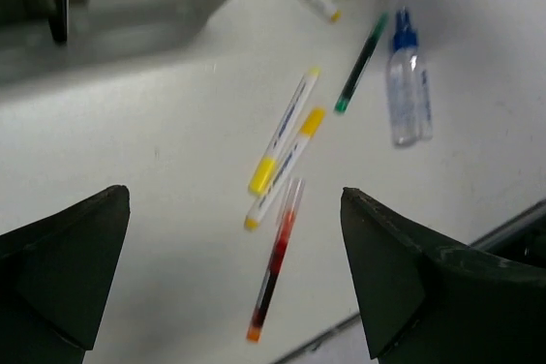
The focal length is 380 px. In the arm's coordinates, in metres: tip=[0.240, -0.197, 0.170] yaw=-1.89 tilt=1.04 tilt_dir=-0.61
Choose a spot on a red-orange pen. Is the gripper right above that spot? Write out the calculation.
Red-orange pen: at (272, 274)
Where the gripper would land: (151, 190)
Error right in the picture ≈ 0.102 m
Error up in the picture ≈ -0.070 m
Picture right, in the arm's axes = (cos(yaw), sin(yaw)) = (cos(-1.89), sin(-1.89)) = (-0.314, -0.949)
Picture up, in the arm's axes = (-sin(yaw), cos(yaw)) = (0.949, -0.314)
Move = error right * picture right + error up * picture up = 0.102 * (-0.314, -0.949) + (-0.070) * (0.949, -0.314) = (-0.098, -0.075) m
New position = tip + move = (0.240, -0.197) + (-0.098, -0.075) = (0.142, -0.272) m
Length of the move = sqrt((-0.098)^2 + (-0.075)^2) = 0.123 m
Lined up (within 0.02 m)? 0.123 >= 0.02, so no
